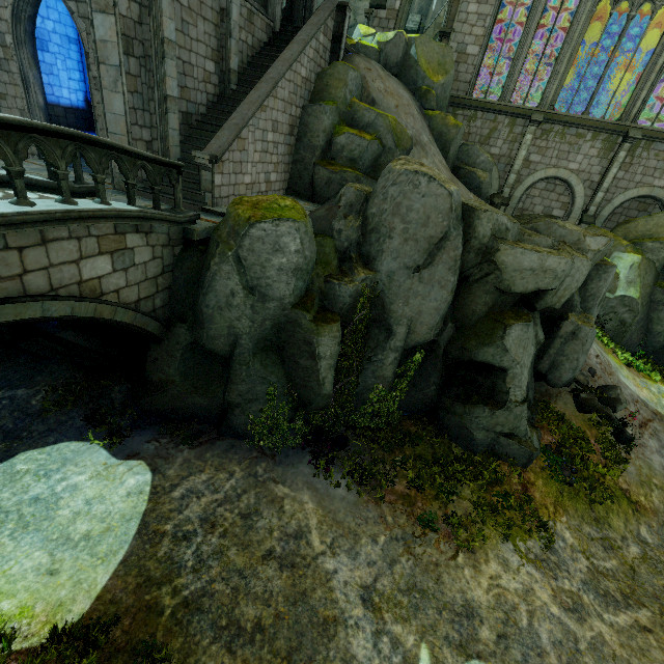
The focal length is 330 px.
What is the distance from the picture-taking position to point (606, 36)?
108 ft

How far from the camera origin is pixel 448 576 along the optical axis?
8.10 metres

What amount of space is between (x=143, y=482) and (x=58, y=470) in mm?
2252

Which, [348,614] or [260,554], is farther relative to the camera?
[260,554]

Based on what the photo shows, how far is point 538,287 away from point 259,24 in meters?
14.3

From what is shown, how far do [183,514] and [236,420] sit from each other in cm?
265

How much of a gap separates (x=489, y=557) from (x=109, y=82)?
52.3 ft

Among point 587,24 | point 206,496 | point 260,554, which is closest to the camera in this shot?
point 260,554

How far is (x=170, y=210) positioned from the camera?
8180mm

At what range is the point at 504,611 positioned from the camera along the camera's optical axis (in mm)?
7594

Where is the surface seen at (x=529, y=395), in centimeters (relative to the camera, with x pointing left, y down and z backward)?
(-740, 239, -1243)

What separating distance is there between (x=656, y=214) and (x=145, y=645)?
26.9 m

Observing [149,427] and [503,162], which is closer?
[149,427]

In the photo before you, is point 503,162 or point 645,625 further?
point 503,162

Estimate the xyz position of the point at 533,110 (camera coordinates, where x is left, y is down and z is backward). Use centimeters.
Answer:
(-1130, -1241, -1859)

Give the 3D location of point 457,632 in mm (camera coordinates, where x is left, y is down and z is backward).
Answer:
(-2698, 6481, -7164)

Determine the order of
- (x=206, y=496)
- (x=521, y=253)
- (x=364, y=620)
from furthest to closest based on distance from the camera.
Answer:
(x=521, y=253), (x=206, y=496), (x=364, y=620)

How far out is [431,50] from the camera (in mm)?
17359

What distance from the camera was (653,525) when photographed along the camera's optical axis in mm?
10742

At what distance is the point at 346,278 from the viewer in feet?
31.6

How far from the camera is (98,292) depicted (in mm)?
6582

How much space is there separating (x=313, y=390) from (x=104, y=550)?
5.79 m

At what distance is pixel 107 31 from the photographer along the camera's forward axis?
828 cm
